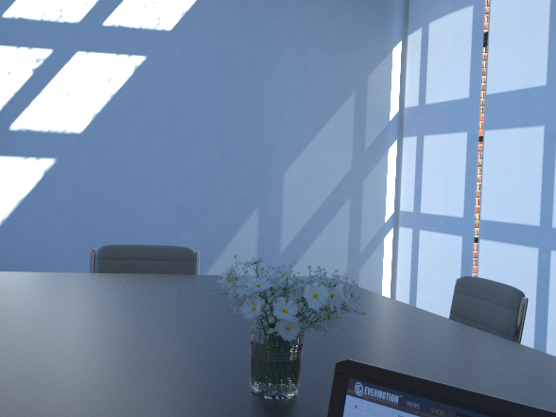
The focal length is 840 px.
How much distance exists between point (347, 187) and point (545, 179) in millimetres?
2160

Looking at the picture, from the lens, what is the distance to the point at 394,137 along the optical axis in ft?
23.9

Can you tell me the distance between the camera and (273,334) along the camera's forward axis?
6.02ft

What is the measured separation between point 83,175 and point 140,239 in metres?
0.69

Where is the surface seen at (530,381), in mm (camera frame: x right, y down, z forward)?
(626, 430, 2155)

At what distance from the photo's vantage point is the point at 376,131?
7.23 m

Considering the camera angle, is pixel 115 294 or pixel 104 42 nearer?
pixel 115 294

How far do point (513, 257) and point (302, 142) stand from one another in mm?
2152

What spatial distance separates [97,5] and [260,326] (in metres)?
5.21

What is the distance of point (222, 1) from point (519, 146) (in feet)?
8.79

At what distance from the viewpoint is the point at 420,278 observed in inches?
268

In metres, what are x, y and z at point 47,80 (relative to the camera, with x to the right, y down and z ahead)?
(-1.79, -1.00, 6.40)

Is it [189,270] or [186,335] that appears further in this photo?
[189,270]

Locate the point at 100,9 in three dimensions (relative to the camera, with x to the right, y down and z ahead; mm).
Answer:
(-1398, -1568, 6493)

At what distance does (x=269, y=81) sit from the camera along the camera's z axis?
22.7 feet

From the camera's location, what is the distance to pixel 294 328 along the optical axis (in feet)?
5.94

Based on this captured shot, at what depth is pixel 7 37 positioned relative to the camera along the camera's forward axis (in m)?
6.29

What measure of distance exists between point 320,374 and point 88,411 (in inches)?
25.6

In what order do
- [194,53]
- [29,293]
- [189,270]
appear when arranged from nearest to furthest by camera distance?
1. [29,293]
2. [189,270]
3. [194,53]

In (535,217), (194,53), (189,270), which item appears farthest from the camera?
(194,53)

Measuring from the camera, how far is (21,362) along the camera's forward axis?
6.63 feet

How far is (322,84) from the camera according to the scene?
7066 mm

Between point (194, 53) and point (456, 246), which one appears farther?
point (194, 53)
